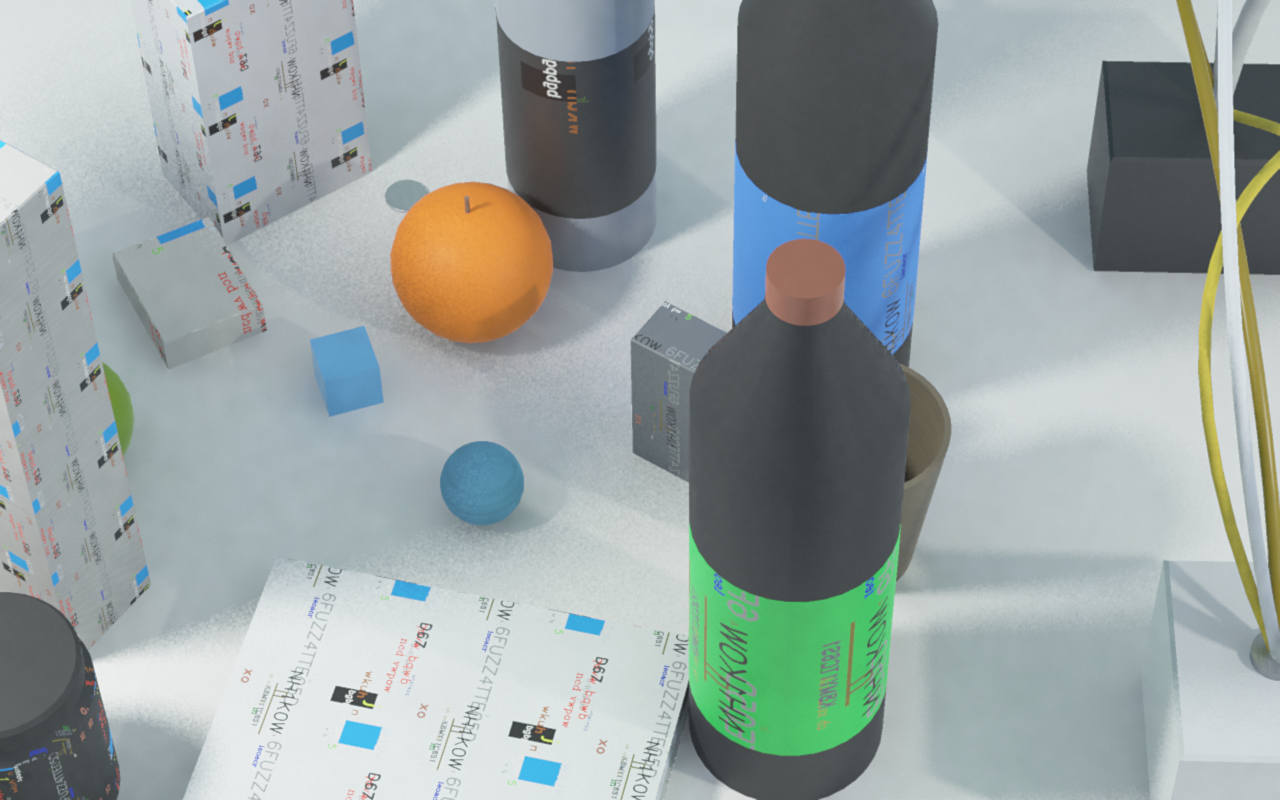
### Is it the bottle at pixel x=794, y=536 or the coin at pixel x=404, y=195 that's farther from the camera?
the coin

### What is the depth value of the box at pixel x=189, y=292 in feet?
5.2 ft

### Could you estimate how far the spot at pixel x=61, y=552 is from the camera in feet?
4.7 ft

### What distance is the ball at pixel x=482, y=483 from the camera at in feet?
4.9 ft

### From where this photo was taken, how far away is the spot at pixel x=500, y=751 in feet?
4.7 ft

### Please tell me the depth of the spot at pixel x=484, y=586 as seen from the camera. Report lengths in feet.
4.9 ft

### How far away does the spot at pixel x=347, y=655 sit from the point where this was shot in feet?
4.8 ft

